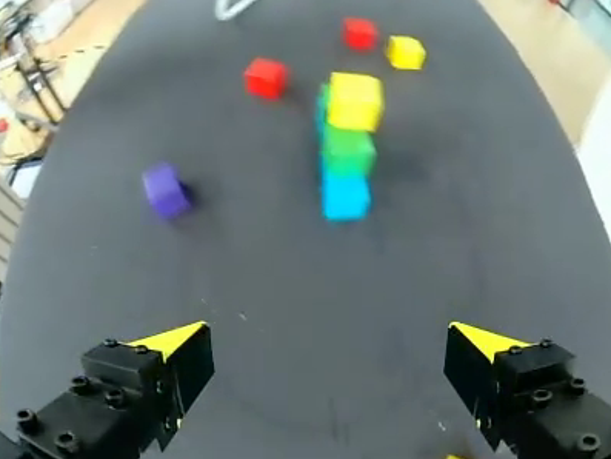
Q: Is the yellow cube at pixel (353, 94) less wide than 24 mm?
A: no
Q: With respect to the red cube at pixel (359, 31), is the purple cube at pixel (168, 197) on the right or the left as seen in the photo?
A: left
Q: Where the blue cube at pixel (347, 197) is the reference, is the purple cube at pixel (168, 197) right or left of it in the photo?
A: left
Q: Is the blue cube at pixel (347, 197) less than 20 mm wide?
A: no
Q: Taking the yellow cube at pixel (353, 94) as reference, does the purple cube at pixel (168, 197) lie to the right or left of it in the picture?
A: left
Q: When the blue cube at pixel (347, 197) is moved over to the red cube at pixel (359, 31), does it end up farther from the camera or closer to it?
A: farther
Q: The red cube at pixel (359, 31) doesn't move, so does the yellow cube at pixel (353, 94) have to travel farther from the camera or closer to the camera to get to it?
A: farther
